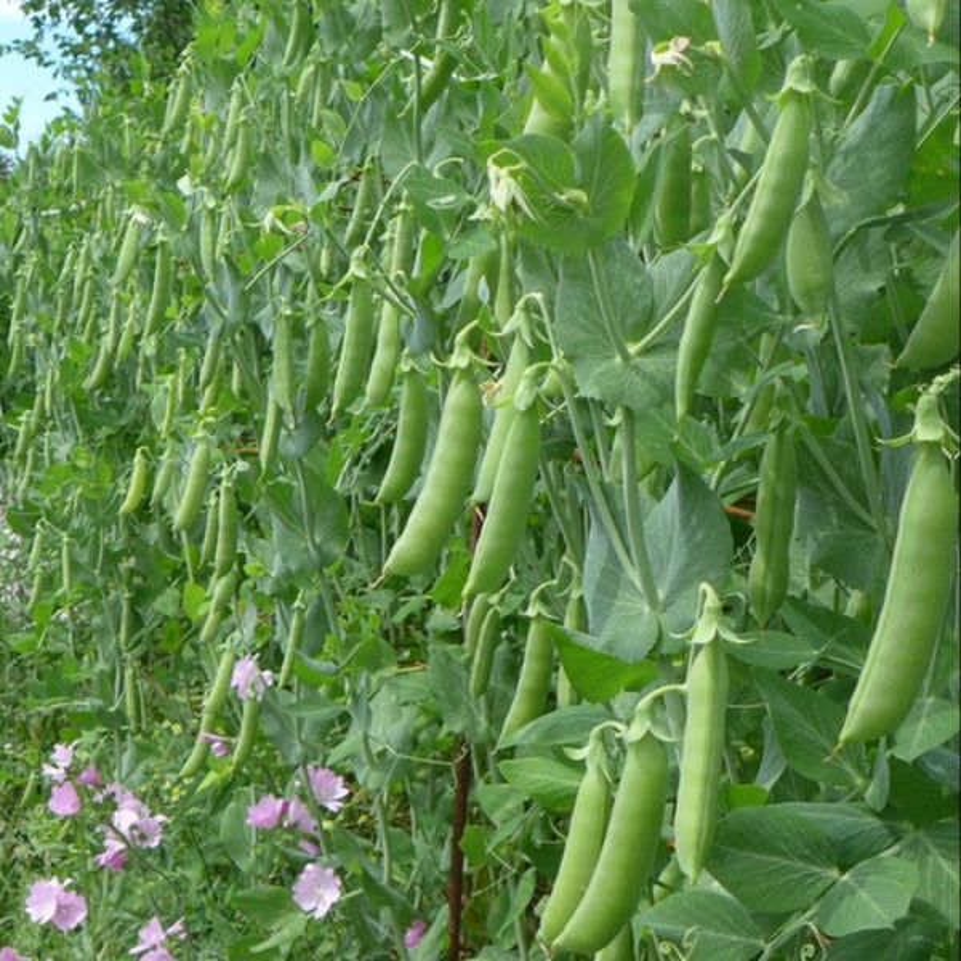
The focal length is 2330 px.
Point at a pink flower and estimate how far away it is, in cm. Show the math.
Position in the image: (55, 904)
Opposite edges: (29, 894), (85, 916)
Span in pixels = sqrt((85 - 29)^2 + (916 - 894)^2) = 60 px
Physical span: about 3.9 cm
Distance = focal length * physical span / span in pixels = 2330 * 3.9 / 60 = 151.4 cm
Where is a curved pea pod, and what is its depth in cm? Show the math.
Position in the image: (908, 603)
Opposite edges: (873, 737), (937, 446)
Span in pixels = sqrt((937 - 873)^2 + (737 - 446)^2) = 298 px
Physical span: about 8.2 cm
Distance = focal length * physical span / span in pixels = 2330 * 8.2 / 298 = 64.1 cm
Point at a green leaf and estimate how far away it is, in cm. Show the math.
Position in the image: (873, 154)
Opposite edges: (849, 225), (896, 87)
Span in pixels = sqrt((896 - 849)^2 + (225 - 87)^2) = 146 px
Physical span: about 4.6 cm
Distance = focal length * physical span / span in pixels = 2330 * 4.6 / 146 = 73.4 cm
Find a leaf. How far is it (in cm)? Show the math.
Position in the image: (673, 569)
Opposite edges: (601, 649), (713, 492)
Span in pixels = sqrt((713 - 601)^2 + (649 - 492)^2) = 193 px
Physical span: about 6.7 cm
Distance = focal length * physical span / span in pixels = 2330 * 6.7 / 193 = 80.9 cm
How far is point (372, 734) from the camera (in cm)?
127.7
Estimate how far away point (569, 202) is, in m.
0.739
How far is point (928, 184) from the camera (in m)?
0.753
